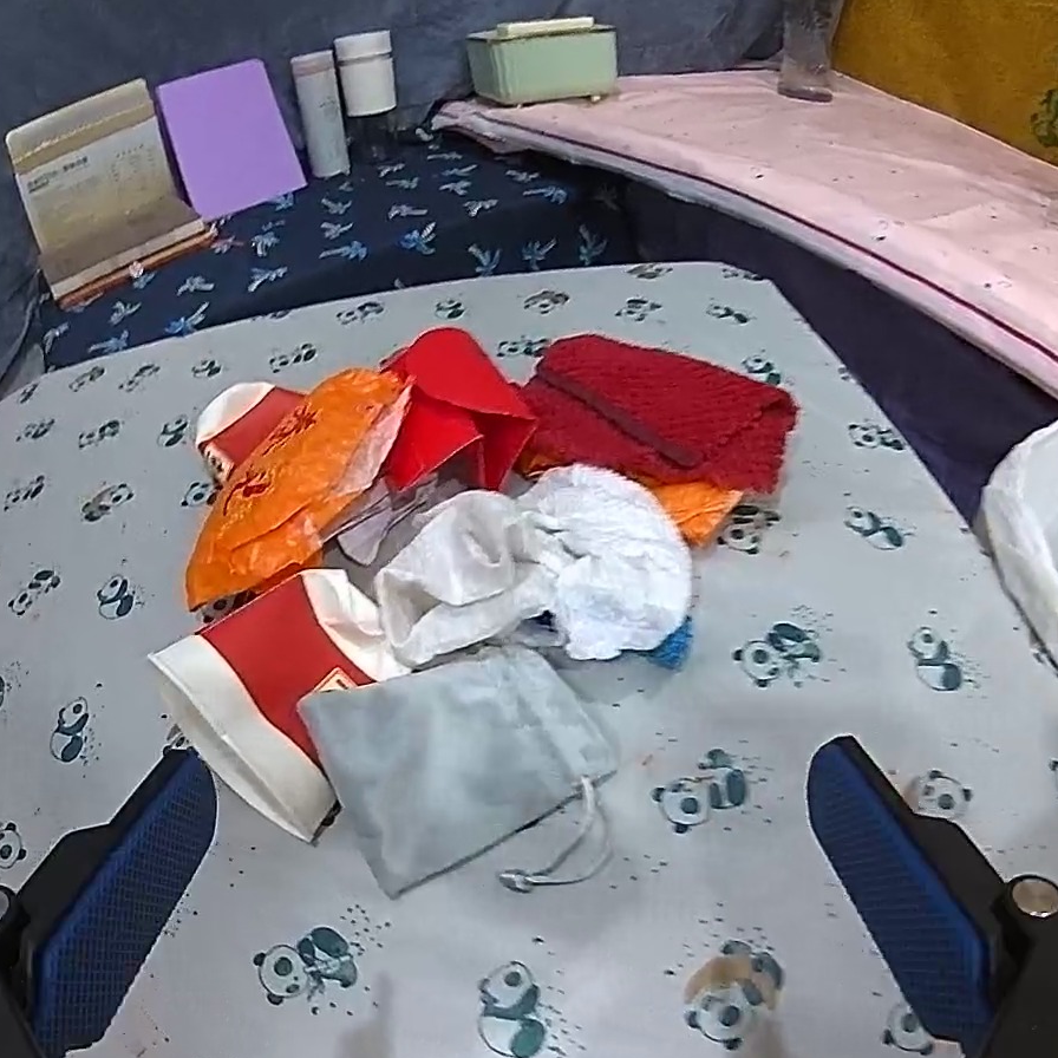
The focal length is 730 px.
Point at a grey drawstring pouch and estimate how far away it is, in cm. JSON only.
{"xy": [463, 774], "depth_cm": 24.6}
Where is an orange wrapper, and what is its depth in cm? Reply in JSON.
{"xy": [280, 496], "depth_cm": 29.1}
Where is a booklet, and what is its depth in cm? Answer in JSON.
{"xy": [97, 183], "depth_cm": 77.1}
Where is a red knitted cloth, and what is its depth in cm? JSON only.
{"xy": [664, 413], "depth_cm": 34.7}
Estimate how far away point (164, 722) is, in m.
0.287
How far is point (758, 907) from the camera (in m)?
0.212
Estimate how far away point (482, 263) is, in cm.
80.4
